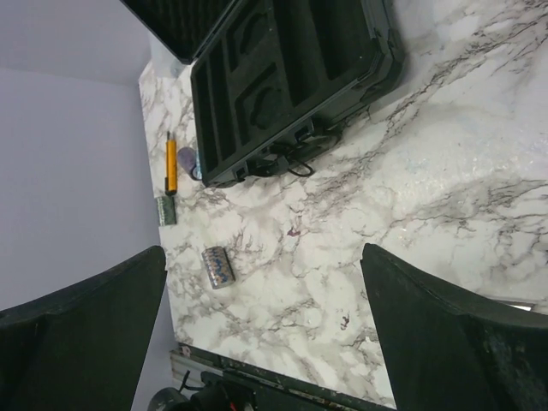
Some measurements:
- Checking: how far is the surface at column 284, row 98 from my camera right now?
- 0.365 metres
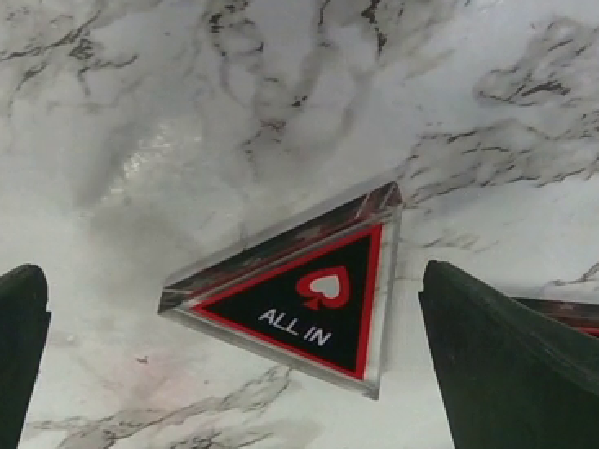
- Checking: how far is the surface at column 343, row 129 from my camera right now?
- 0.151 metres
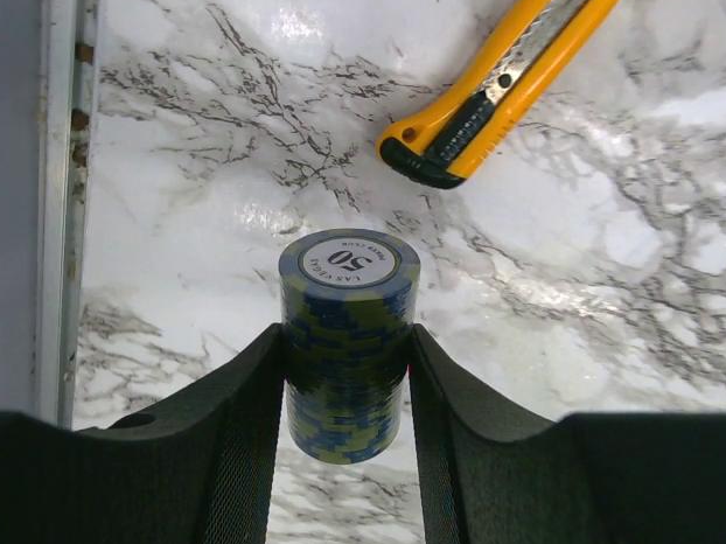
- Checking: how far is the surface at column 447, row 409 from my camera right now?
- 0.081 metres
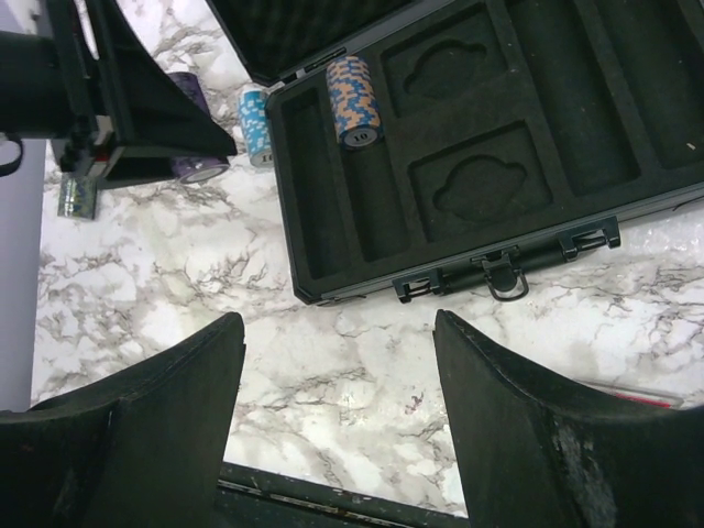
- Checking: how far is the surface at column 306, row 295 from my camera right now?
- 0.365 metres
